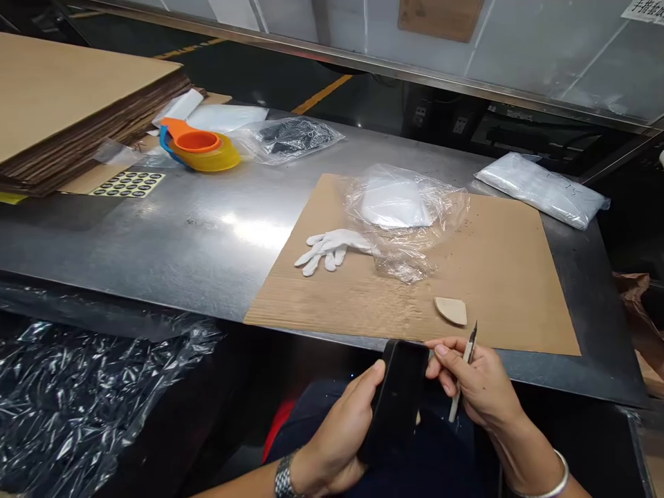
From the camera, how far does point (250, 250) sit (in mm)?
459

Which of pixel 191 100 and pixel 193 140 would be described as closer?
pixel 193 140

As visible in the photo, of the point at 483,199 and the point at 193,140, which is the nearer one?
the point at 483,199

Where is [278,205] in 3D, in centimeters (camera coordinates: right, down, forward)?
(-10.3, -12.2, 51.4)

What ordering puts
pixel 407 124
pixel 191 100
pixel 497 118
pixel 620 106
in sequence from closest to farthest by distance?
pixel 620 106 → pixel 191 100 → pixel 407 124 → pixel 497 118

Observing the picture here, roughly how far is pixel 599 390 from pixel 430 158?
2.325 ft

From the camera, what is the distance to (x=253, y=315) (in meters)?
0.390

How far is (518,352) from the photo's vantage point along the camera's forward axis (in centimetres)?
28.9

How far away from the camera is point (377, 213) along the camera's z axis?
1.467ft

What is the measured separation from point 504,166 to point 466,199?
272 millimetres

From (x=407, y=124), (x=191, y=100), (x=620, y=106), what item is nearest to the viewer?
(x=620, y=106)

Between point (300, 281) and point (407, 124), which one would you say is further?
point (407, 124)

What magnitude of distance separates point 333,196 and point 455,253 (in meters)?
0.305

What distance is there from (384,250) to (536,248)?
1.108 feet

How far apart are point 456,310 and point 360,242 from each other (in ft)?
0.753

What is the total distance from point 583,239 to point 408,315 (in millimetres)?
488

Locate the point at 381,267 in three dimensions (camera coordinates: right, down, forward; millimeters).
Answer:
(86, 44, 374)

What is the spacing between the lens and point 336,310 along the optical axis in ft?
1.215

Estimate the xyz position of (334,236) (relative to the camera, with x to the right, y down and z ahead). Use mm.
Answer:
(8, -31, 420)

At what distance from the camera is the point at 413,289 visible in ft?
1.199

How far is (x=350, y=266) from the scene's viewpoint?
40.7 centimetres

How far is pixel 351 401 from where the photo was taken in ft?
0.665

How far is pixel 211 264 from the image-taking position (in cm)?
45.4
